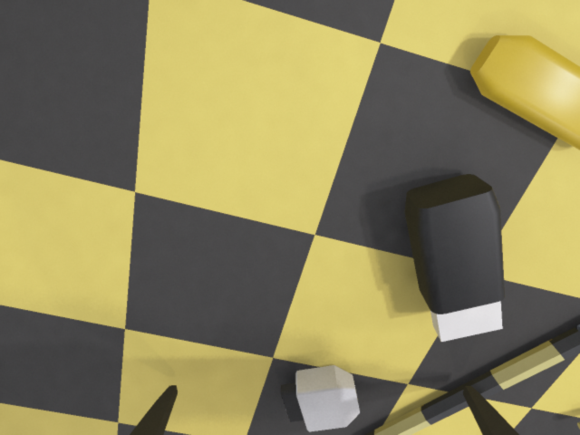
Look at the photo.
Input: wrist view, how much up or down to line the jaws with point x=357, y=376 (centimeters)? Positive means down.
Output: -0.1
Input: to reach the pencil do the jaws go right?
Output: Yes
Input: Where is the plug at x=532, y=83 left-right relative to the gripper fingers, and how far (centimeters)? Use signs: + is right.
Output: 4.5
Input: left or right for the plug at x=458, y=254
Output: right
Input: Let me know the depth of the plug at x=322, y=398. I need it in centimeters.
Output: 12.3
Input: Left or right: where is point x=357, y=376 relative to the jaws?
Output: right
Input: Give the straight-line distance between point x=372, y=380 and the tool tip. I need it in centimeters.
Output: 2.2
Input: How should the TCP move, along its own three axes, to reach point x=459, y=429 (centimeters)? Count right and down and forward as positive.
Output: [6.1, 3.1, 0.7]
